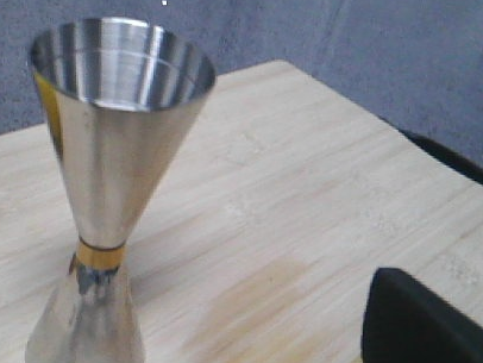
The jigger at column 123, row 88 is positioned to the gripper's left.
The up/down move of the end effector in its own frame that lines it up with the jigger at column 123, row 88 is 2.7 cm up.
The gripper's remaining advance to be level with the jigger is 6.0 cm.
